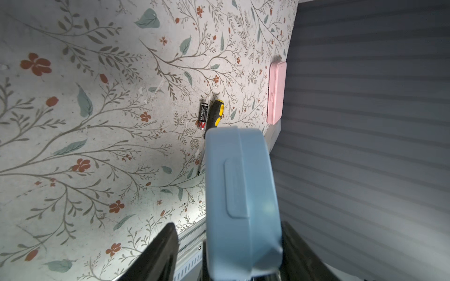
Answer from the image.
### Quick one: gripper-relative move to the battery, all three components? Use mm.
left by 37, up by 10 and forward by 223

